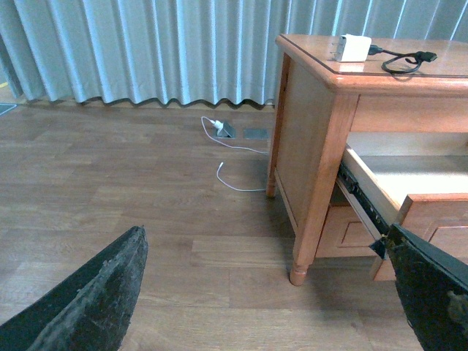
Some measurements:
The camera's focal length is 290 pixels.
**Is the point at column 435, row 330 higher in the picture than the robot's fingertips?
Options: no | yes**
no

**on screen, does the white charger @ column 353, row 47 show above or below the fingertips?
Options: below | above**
above

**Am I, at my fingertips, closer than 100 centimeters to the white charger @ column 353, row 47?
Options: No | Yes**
Yes

